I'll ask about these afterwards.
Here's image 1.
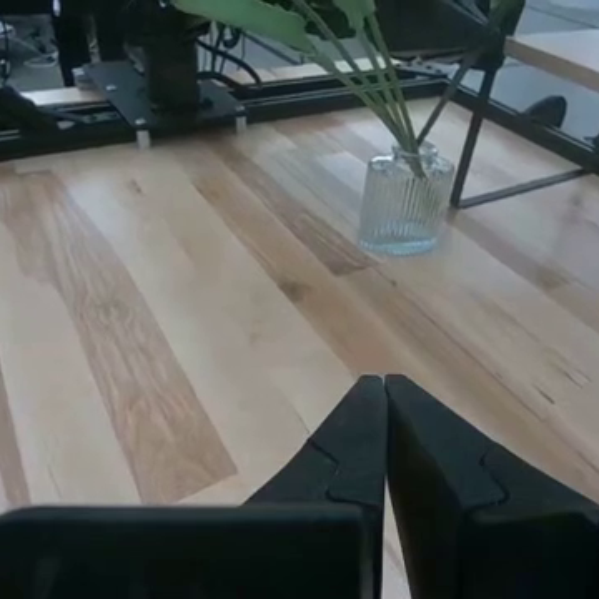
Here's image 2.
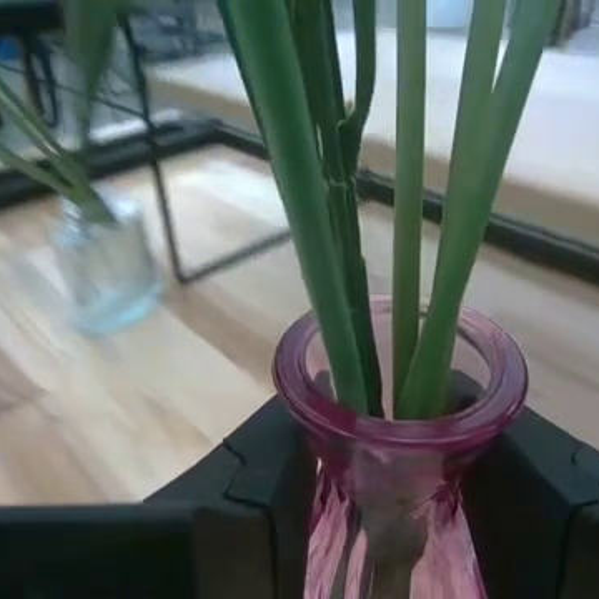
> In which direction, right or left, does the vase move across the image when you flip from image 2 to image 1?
right
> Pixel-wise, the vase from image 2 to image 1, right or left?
right
